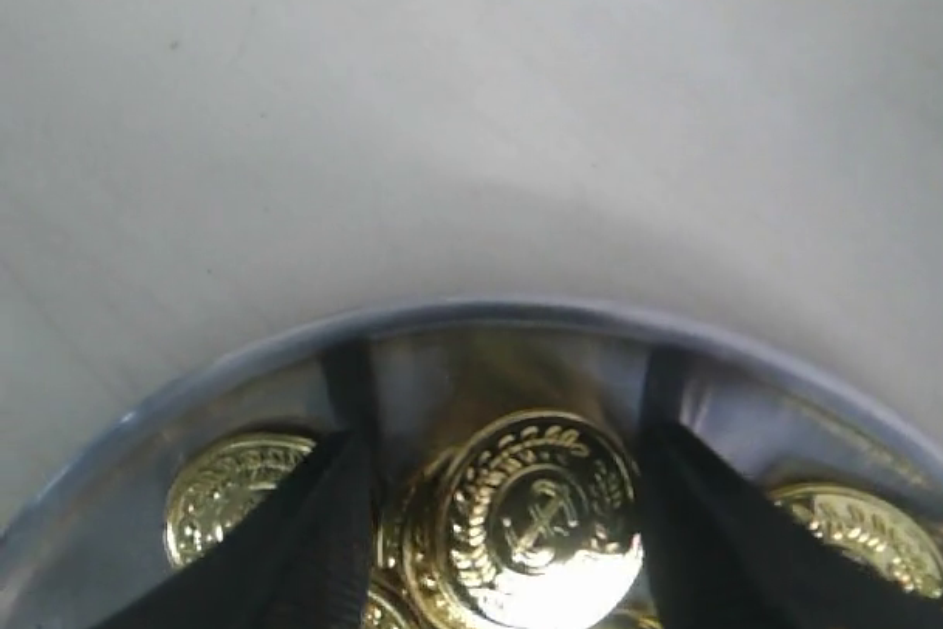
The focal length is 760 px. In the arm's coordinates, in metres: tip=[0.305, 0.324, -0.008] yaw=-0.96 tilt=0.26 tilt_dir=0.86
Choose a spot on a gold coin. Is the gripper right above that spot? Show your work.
Gold coin: pixel (527, 525)
Spot straight below the gripper: (502, 486)
Offset right in the image ≈ 0.004 m
Offset up in the image ≈ -0.003 m
Image right, in the arm's axes = (cos(yaw), sin(yaw)) = (cos(-0.96), sin(-0.96)) = (0.574, -0.819)
Image up, in the arm's axes = (-sin(yaw), cos(yaw)) = (0.819, 0.574)
Move = offset right × image right + offset up × image up = 0.004 × (0.574, -0.819) + (-0.003) × (0.819, 0.574) = (0.000, -0.005) m
Goal = tip + move = (0.305, 0.324) + (0.000, -0.005) = (0.305, 0.319) m
Distance to move = √(0.000² + (-0.005)²) = 0.005 m
Lined up (within 0.02 m)? 0.005 < 0.02, so yes
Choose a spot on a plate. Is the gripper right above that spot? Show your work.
Plate: pixel (466, 313)
Spot straight below the gripper: (502, 486)
Offset right in the image ≈ -0.007 m
Offset up in the image ≈ 0.027 m
Image right, in the arm's axes = (cos(yaw), sin(yaw)) = (cos(-0.96), sin(-0.96)) = (0.574, -0.819)
Image up, in the arm's axes = (-sin(yaw), cos(yaw)) = (0.819, 0.574)
Move = offset right × image right + offset up × image up = -0.007 × (0.574, -0.819) + 0.027 × (0.819, 0.574) = (0.018, 0.021) m
Goal = tip + move = (0.305, 0.324) + (0.018, 0.021) = (0.323, 0.345) m
Distance to move = √(0.018² + 0.021²) = 0.028 m
Lined up (within 0.02 m)? 0.028 ≥ 0.02, so no
